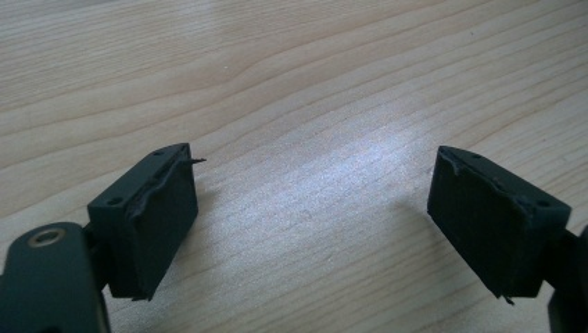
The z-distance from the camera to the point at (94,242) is 65 millimeters.
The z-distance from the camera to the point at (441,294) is 97 millimeters.
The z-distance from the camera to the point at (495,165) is 79 millimeters.
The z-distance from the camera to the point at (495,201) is 70 millimeters.
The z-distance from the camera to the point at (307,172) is 112 millimeters.
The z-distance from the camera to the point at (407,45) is 144 millimeters.
